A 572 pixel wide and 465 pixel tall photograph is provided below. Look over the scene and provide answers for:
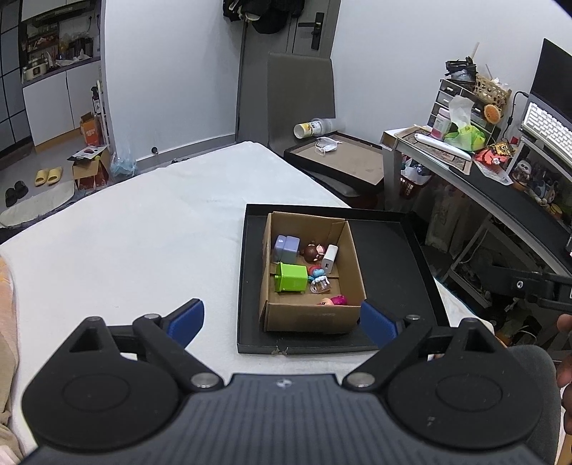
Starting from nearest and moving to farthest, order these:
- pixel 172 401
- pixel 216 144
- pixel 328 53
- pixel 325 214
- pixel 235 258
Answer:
pixel 172 401, pixel 235 258, pixel 325 214, pixel 328 53, pixel 216 144

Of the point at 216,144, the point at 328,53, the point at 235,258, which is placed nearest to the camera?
the point at 235,258

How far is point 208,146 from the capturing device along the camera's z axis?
1801 mm

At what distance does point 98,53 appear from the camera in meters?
1.583

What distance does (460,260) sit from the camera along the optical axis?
2.636 ft

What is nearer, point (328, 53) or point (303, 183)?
point (303, 183)

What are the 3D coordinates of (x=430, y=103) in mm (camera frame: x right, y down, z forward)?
(565, -519, 813)

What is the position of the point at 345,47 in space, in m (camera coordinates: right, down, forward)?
(0.285, -0.874, 0.961)

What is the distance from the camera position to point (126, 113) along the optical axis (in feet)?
4.159

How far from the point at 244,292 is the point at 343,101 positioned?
104.4 cm

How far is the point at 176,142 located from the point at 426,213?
157.0 cm

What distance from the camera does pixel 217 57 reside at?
1.398m

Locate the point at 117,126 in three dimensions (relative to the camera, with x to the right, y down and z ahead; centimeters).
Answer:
(-99.7, -67.8, 127.8)

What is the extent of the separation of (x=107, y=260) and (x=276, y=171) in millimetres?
539

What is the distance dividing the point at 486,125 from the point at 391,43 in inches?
20.81

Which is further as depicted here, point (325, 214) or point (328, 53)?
point (328, 53)

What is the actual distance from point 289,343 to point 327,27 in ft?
4.314

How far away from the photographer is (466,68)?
22.10 inches

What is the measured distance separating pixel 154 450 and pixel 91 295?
1.738 ft

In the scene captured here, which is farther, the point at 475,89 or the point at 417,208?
the point at 417,208

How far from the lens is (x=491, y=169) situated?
21.26 inches

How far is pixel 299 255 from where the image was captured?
54.6 centimetres

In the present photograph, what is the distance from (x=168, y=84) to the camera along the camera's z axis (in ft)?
4.347
